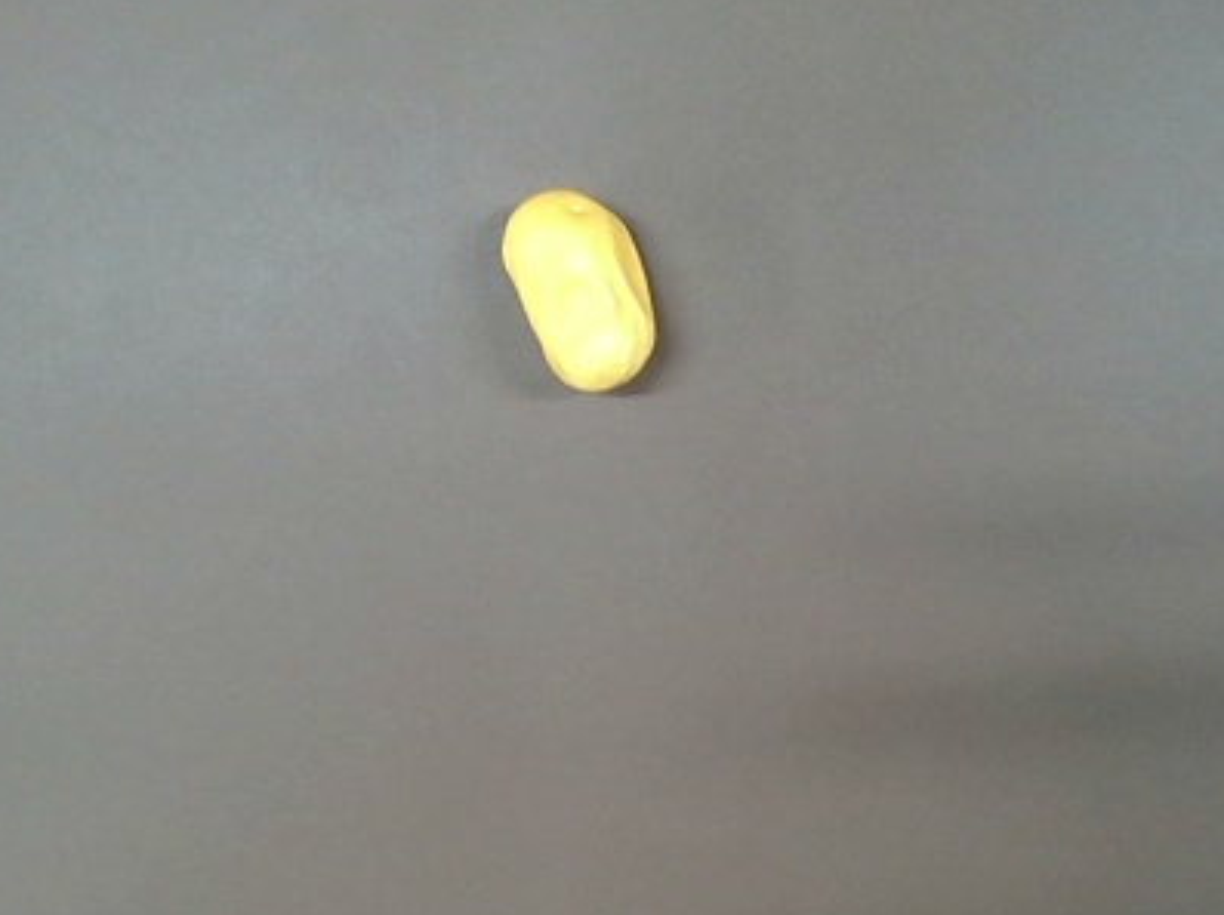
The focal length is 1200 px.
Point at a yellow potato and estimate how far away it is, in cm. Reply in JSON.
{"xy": [575, 269], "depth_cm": 51.0}
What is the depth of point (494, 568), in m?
0.604
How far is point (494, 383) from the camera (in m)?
0.584
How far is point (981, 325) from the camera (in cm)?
56.3
